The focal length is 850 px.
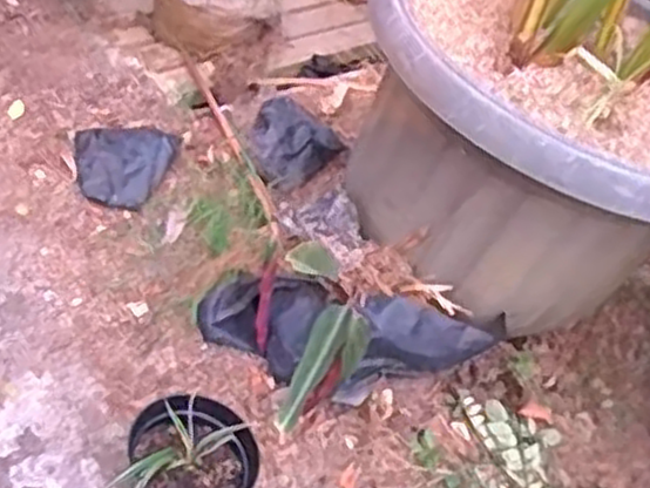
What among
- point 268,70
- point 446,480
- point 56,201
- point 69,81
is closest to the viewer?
point 446,480

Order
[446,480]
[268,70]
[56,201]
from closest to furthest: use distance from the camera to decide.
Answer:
[446,480] < [56,201] < [268,70]

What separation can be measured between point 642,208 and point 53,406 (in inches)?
25.16

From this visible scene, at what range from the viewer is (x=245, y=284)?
3.336ft

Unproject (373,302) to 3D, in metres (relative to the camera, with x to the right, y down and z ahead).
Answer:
(0.051, 0.065, 0.961)

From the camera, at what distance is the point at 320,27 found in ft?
5.950

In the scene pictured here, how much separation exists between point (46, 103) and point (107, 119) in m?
0.099

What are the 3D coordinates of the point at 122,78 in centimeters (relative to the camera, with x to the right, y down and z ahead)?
(-34.8, -28.5, 144.1)

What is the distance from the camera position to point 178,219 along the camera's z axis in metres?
1.185

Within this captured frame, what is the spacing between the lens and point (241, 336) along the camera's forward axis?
101.4 centimetres

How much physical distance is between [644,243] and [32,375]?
703 millimetres

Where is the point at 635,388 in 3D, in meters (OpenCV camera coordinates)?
(0.413, 0.199, 1.226)

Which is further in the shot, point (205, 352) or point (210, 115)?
point (210, 115)

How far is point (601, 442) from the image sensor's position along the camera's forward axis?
1.137 m

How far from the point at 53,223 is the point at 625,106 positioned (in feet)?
2.377

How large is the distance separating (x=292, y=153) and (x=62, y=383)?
50.4 centimetres

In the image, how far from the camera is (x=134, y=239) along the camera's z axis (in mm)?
1141

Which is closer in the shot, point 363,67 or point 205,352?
point 205,352

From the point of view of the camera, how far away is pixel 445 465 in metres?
0.977

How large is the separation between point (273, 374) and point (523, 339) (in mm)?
355

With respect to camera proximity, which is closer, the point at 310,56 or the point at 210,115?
the point at 210,115

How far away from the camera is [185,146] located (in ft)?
4.310

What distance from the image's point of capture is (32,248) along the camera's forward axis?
3.561ft
